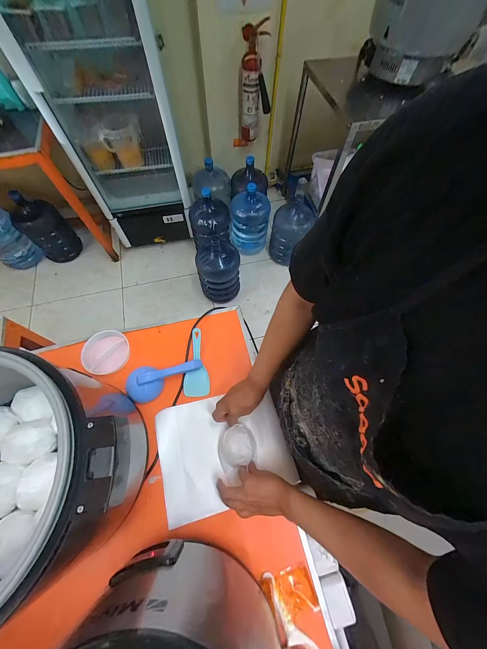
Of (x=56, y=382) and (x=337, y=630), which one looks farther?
(x=337, y=630)

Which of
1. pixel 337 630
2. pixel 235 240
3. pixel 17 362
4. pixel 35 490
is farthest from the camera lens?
pixel 235 240

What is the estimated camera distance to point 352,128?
107.1 cm

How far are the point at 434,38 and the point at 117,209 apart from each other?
1655 mm

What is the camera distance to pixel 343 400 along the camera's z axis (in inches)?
11.60

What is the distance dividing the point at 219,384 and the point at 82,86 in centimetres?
122.6

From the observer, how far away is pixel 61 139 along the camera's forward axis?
1060 millimetres

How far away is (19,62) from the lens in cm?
81.7

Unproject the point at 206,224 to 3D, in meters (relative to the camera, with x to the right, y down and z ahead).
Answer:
(-0.233, -0.637, 1.556)

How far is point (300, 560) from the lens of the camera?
0.53 m

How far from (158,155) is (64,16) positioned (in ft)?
1.93

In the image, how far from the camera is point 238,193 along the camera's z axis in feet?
4.95

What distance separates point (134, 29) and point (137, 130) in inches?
16.02

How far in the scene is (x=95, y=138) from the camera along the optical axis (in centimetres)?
111.9

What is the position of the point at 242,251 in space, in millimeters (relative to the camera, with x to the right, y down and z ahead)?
(-5, -542, 1815)

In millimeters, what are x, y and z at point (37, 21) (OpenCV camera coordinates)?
(-632, -928, 752)

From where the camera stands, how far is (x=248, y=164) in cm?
155.1

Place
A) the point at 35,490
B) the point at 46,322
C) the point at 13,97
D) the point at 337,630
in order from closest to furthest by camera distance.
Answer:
the point at 35,490
the point at 337,630
the point at 13,97
the point at 46,322

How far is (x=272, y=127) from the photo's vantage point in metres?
1.52

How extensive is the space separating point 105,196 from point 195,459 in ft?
4.90

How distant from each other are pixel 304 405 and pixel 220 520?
14.43 inches

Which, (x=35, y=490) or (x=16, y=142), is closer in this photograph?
(x=35, y=490)

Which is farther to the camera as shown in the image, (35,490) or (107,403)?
(107,403)
